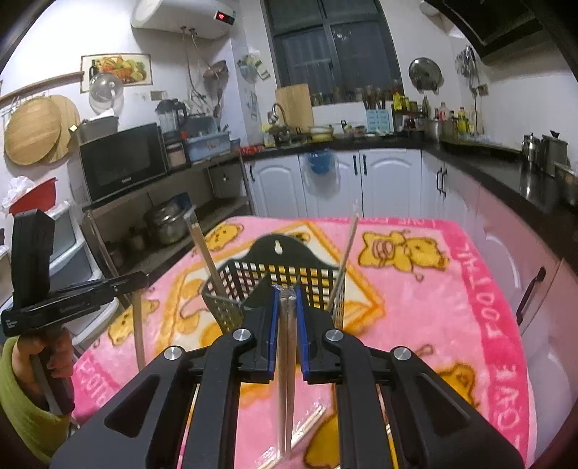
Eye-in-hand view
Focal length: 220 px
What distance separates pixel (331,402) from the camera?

21 cm

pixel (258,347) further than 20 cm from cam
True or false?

False

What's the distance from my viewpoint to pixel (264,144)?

198 cm

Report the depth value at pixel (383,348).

26 cm

